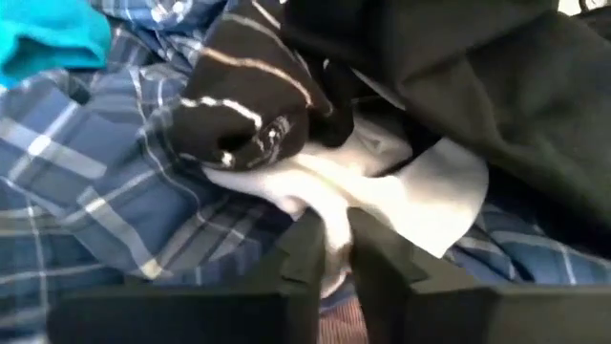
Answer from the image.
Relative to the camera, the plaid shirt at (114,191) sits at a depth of 10.0 centimeters.
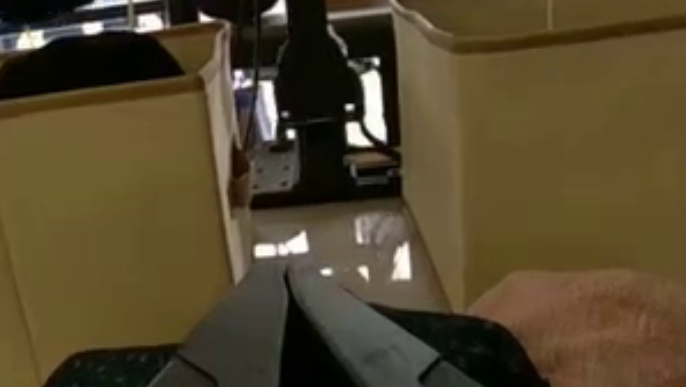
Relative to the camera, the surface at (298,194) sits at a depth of 81.7 centimeters.
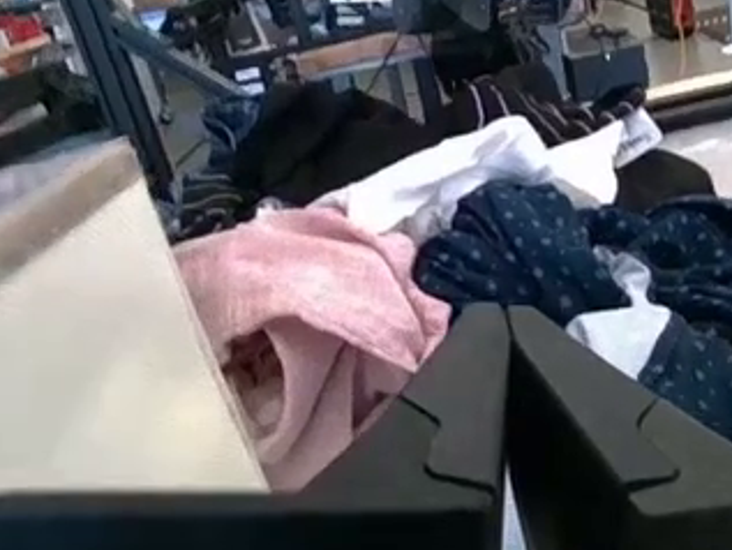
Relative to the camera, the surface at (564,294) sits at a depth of 32.7 centimeters.
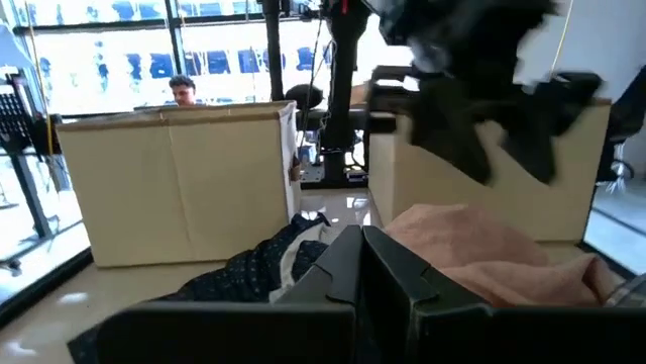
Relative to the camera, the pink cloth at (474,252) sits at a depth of 27.3 centimeters.
